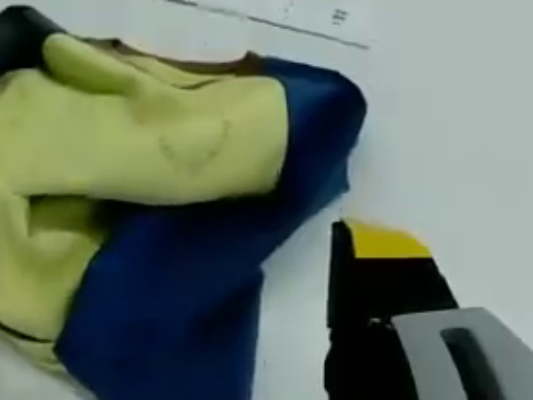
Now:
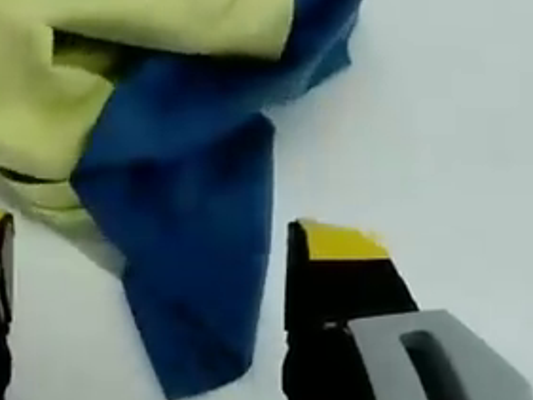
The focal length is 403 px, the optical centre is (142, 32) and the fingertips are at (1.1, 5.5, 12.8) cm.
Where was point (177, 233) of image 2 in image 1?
[158, 390]
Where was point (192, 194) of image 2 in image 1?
[175, 357]
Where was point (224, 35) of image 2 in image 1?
[214, 180]
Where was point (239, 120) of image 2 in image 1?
[228, 274]
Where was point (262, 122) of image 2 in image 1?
[252, 272]
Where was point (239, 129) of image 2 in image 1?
[227, 289]
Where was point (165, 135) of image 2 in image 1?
[152, 299]
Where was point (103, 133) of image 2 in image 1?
[87, 301]
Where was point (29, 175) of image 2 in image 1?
[15, 329]
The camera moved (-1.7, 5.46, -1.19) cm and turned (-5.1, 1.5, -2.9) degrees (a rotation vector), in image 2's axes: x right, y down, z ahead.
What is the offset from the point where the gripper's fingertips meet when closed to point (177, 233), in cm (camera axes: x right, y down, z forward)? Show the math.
In image 1: (158, 390)
Lens distortion: too large to triangulate
Estimated depth ≈ 13.3 cm
Right of the camera ≈ 1.3 cm
Down from the camera ≈ 7.3 cm
Offset = (right, down, depth) - fingertips = (1.3, 7.3, 13.3) - (1.1, 5.5, 12.8) = (0.2, 1.8, 0.5) cm
Between the fingers? maybe
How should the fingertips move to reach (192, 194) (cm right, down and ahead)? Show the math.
In image 1: (175, 357)
Lens distortion: too large to triangulate
Estimated depth ≈ 14.4 cm
Right of the camera ≈ 1.9 cm
Down from the camera ≈ 6.2 cm
Offset = (right, down, depth) - fingertips = (1.9, 6.2, 14.4) - (1.1, 5.5, 12.8) = (0.8, 0.7, 1.6) cm
Between the fingers? no
